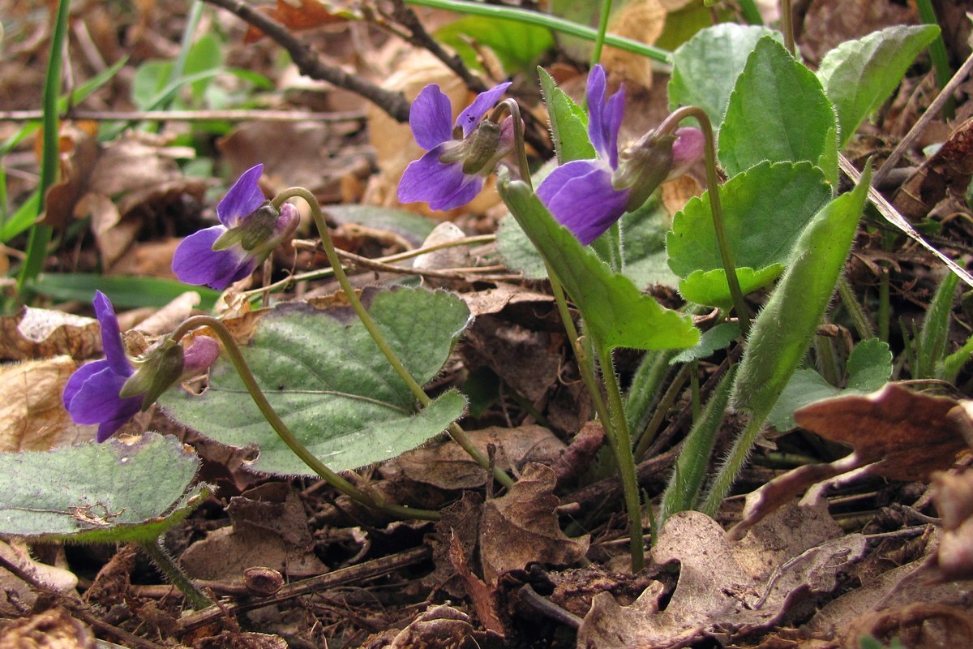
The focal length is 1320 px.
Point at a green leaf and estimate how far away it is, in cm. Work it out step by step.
Location: (335, 382)
Edges: (180, 420), (466, 324)
Apparent span = sqrt((466 - 180)^2 + (420 - 324)^2) = 302 px
Physical span ≈ 4.4 cm
Distance = focal length * physical span / apparent span = 1320 * 4.4 / 302 = 19.2 cm
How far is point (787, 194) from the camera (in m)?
0.176
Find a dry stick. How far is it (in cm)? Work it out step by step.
Location: (310, 586)
Edges: (179, 625), (430, 550)
Apparent span = sqrt((430 - 179)^2 + (625 - 550)^2) = 262 px
Physical span ≈ 3.7 cm
Distance = focal length * physical span / apparent span = 1320 * 3.7 / 262 = 18.6 cm
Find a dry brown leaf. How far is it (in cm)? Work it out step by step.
Location: (463, 466)
Edges: (381, 474), (560, 440)
Apparent span = sqrt((560 - 381)^2 + (474 - 440)^2) = 182 px
Physical span ≈ 2.7 cm
Distance = focal length * physical span / apparent span = 1320 * 2.7 / 182 = 19.6 cm
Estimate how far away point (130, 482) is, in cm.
18.0
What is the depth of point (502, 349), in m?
0.215
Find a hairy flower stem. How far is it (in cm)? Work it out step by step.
Location: (376, 333)
Edges: (292, 186), (507, 487)
Apparent span = sqrt((507 - 292)^2 + (487 - 186)^2) = 370 px
Physical span ≈ 5.2 cm
Distance = focal length * physical span / apparent span = 1320 * 5.2 / 370 = 18.6 cm
